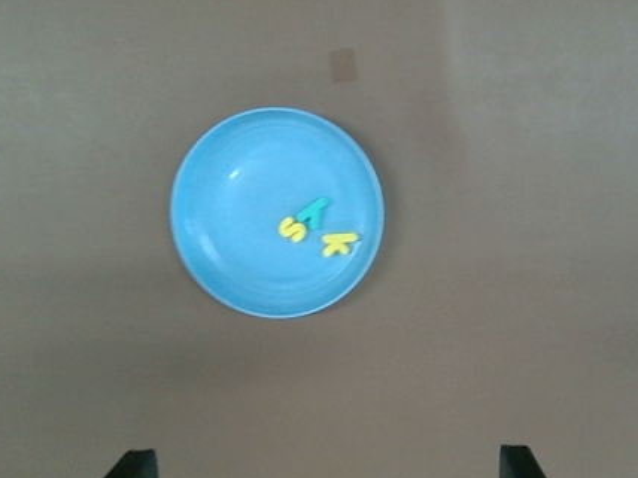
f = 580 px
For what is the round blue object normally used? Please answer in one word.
Serving
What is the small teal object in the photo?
A letter A
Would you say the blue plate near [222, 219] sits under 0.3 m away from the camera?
No.
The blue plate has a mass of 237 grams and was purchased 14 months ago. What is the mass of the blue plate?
The blue plate has a mass of 237 grams.
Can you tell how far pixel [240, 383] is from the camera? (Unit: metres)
0.59 m.
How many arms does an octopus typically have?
An octopus typically has eight arms.
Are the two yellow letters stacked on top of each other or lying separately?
Lying separately
